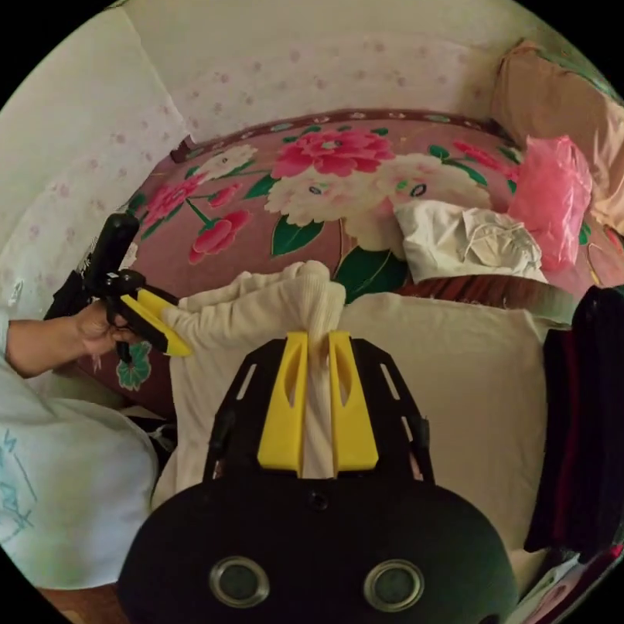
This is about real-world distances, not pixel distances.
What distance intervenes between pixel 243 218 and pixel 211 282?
260mm

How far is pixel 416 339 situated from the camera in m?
0.309

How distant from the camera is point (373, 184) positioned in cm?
62.5

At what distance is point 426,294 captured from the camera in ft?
1.092

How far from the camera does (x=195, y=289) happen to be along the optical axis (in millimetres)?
582

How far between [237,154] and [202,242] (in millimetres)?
822

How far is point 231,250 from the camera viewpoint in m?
0.616

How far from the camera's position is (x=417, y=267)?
1.221 ft

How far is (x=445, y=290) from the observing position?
1.081ft

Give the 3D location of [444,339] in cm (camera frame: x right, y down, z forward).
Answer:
(20.8, 3.8, 29.9)

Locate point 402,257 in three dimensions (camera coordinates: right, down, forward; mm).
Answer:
(197, -124, 444)

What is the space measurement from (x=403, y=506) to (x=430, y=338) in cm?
31.3

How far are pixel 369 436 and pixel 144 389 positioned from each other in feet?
2.262

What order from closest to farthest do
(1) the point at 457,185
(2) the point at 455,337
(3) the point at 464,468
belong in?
(3) the point at 464,468
(2) the point at 455,337
(1) the point at 457,185

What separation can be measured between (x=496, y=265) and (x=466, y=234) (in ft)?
0.337

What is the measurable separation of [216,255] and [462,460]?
29.96 inches

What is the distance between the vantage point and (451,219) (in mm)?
424

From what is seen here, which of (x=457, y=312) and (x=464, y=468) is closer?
(x=464, y=468)

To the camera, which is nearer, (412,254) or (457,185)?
(412,254)

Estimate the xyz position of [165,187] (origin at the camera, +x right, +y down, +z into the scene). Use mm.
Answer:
(-1029, -909, 1200)

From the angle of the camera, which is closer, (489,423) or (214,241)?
(489,423)

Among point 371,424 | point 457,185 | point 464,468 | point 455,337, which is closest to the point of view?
point 371,424

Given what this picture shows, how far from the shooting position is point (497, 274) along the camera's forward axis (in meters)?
0.317
